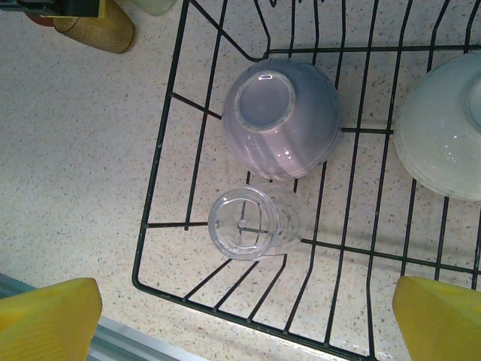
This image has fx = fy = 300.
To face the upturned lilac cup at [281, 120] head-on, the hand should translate 2.9 cm to the right and 1.5 cm up.
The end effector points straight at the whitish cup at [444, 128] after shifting 13.5 cm to the right and 1.9 cm up.
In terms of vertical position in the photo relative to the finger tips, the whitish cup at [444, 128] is further up.
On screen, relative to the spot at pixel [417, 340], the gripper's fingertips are higher.
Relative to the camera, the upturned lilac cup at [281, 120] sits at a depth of 22.8 cm.
